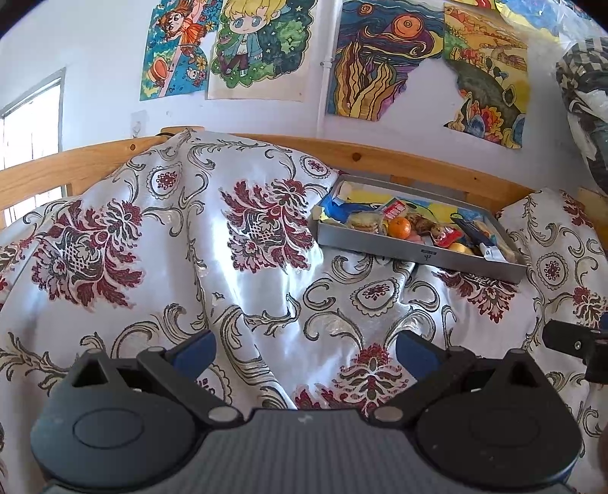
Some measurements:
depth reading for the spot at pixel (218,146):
44.1 centimeters
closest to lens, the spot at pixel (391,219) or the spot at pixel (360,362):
the spot at pixel (360,362)
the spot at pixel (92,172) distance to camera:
36.7 centimeters
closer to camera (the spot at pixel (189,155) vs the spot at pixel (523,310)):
the spot at pixel (523,310)
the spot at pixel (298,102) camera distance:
59.3 centimeters
